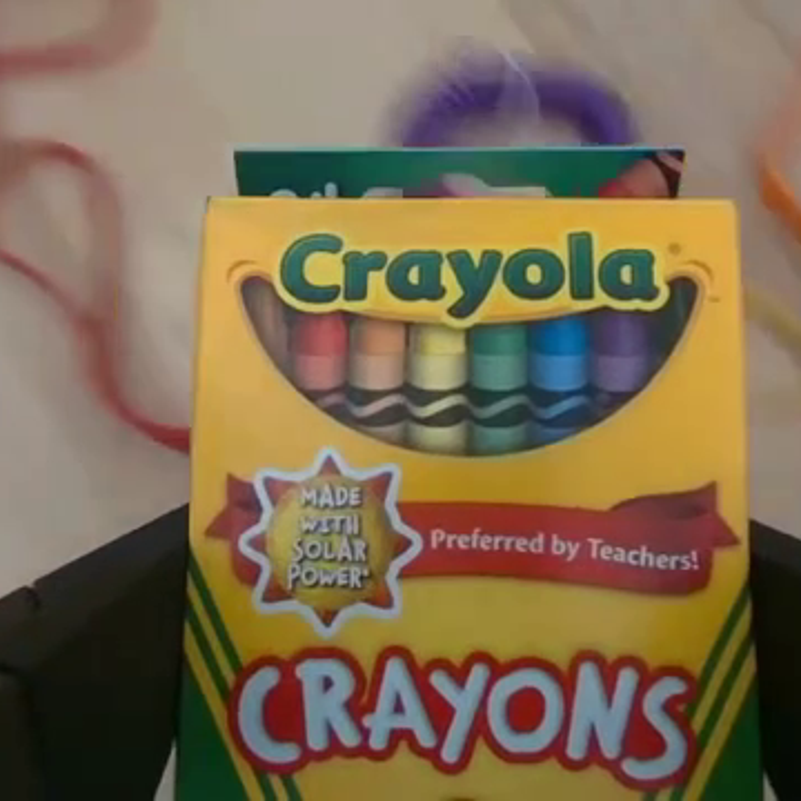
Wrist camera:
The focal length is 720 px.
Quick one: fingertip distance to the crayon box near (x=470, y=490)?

2.6 centimeters

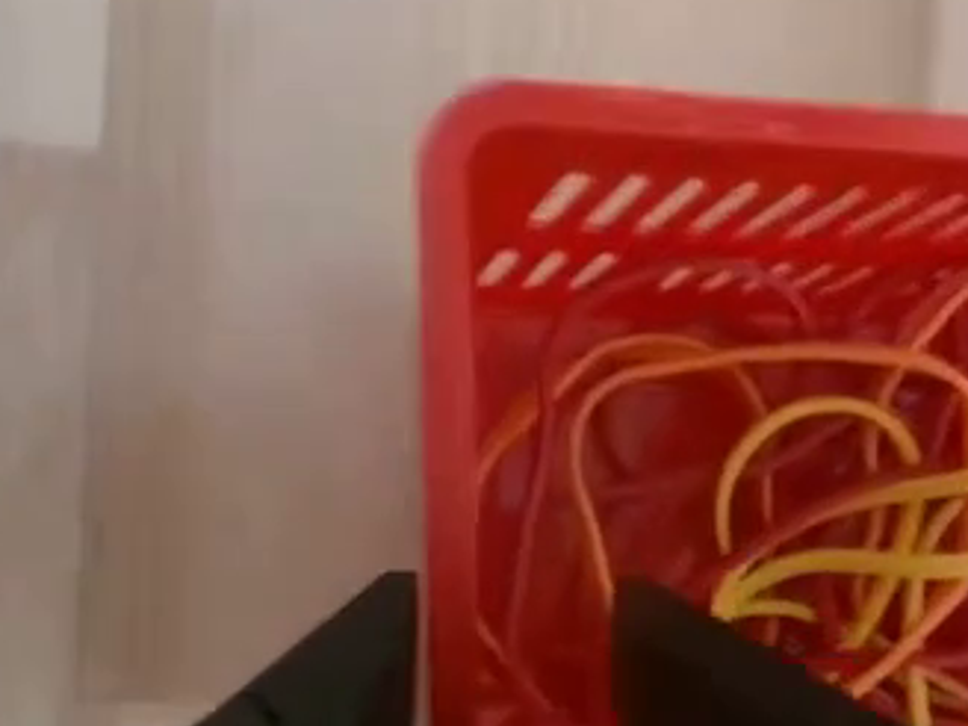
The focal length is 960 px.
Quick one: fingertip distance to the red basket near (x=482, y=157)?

5.0 centimeters

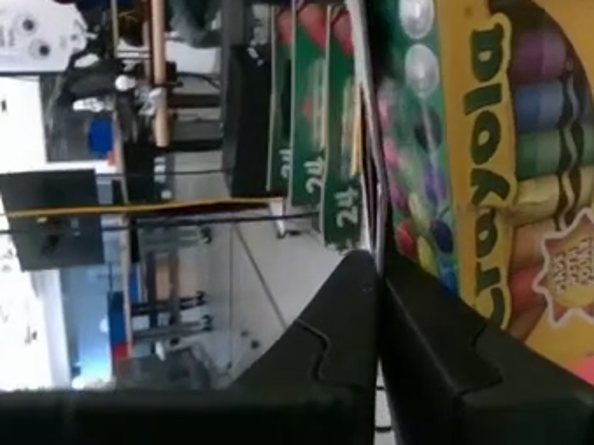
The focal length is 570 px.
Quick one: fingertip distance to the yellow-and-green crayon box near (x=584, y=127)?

5.2 centimeters

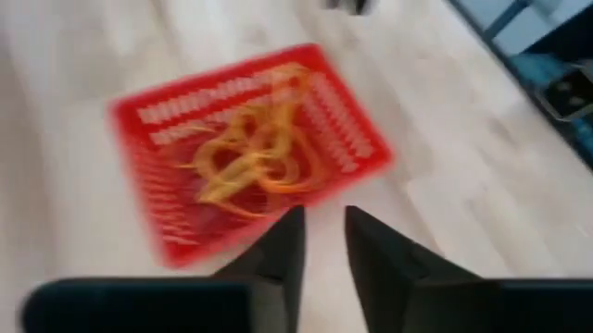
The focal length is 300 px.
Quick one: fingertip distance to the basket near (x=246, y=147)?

14.5 centimeters

